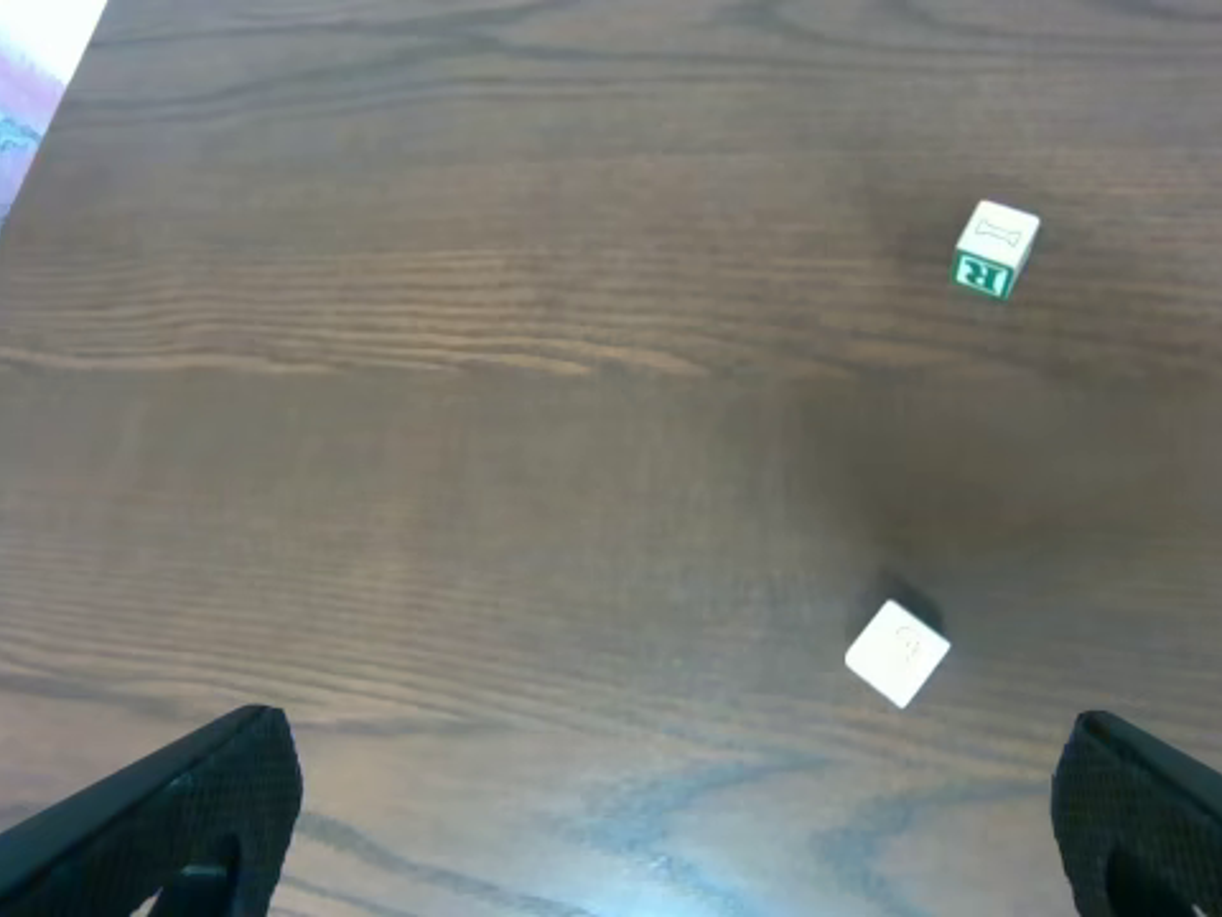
Input: The cube @ (999, 238) — how wide is it in reality in cm?
Output: 3.1 centimeters
Input: please estimate depth for the cube @ (999, 238)
[cm]
Output: 38.6 centimeters
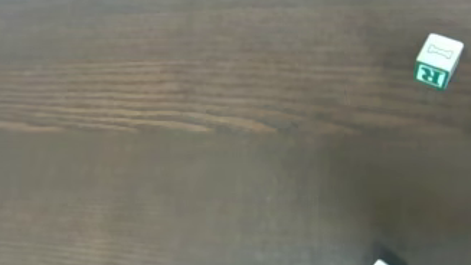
Input: please estimate depth for the cube @ (440, 56)
[cm]
Output: 38.6 centimeters
